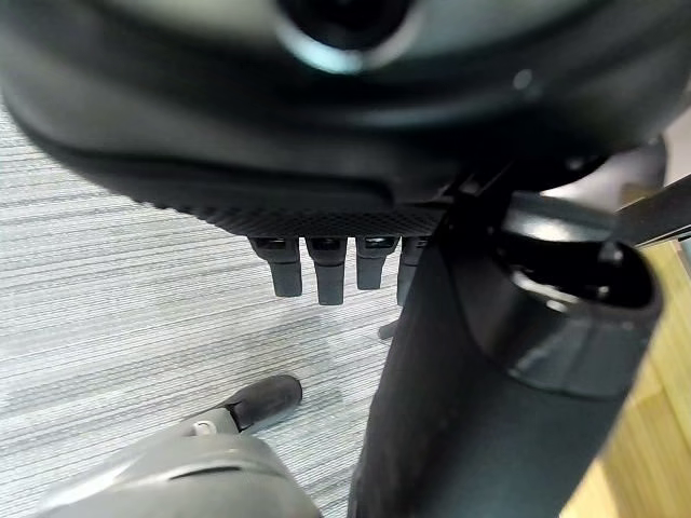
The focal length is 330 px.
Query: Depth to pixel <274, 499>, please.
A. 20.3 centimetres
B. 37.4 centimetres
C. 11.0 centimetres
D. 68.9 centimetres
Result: C. 11.0 centimetres
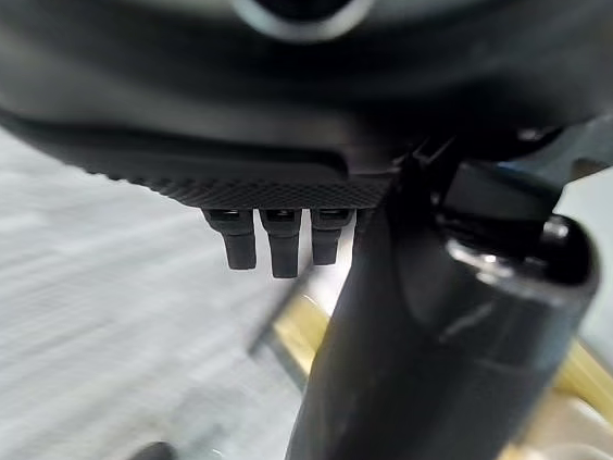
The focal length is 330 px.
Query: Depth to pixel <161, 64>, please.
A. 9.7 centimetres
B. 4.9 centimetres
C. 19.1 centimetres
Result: B. 4.9 centimetres
